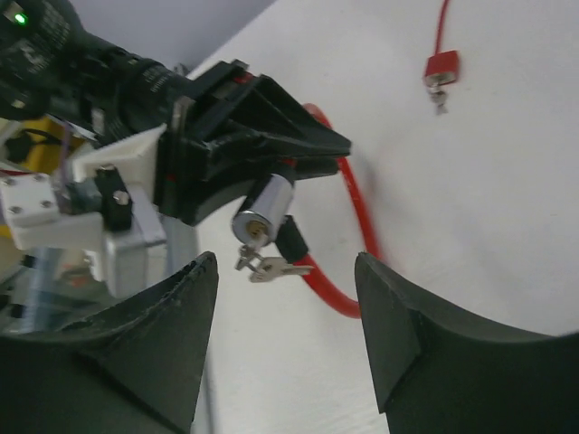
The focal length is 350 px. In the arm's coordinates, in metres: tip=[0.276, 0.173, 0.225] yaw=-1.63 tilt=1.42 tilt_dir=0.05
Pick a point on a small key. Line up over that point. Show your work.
Small key: at (270, 268)
Where the gripper would land: (419, 338)
Offset right in the image ≈ -0.029 m
Offset up in the image ≈ 0.010 m
Image right, in the arm's axes = (cos(yaw), sin(yaw)) = (cos(-1.63), sin(-1.63)) = (-0.059, -0.998)
Image up, in the arm's axes = (-sin(yaw), cos(yaw)) = (0.998, -0.059)
Move = offset right × image right + offset up × image up = -0.029 × (-0.059, -0.998) + 0.010 × (0.998, -0.059) = (0.012, 0.028) m
New position = tip + move = (0.276, 0.173) + (0.012, 0.028) = (0.288, 0.201) m
Distance to move = √(0.012² + 0.028²) = 0.030 m
Lined up already (within 0.02 m)? 0.030 ≥ 0.02, so no
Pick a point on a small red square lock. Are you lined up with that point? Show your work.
Small red square lock: at (443, 65)
Where the gripper would land: (419, 338)
Offset right in the image ≈ 0.078 m
Offset up in the image ≈ 0.276 m
Image right, in the arm's axes = (cos(yaw), sin(yaw)) = (cos(-1.63), sin(-1.63)) = (-0.059, -0.998)
Image up, in the arm's axes = (-sin(yaw), cos(yaw)) = (0.998, -0.059)
Move = offset right × image right + offset up × image up = 0.078 × (-0.059, -0.998) + 0.276 × (0.998, -0.059) = (0.271, -0.094) m
New position = tip + move = (0.276, 0.173) + (0.271, -0.094) = (0.547, 0.079) m
Distance to move = √(0.271² + (-0.094)²) = 0.287 m
Lined up (within 0.02 m)? 0.287 ≥ 0.02, so no
